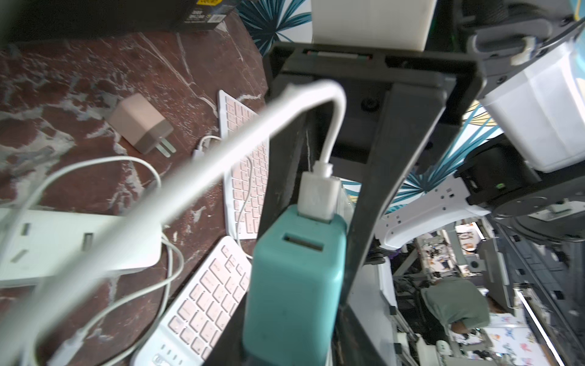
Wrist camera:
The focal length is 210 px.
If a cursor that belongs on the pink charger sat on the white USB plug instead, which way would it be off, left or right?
right
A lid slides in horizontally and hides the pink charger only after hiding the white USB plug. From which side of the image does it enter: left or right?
right
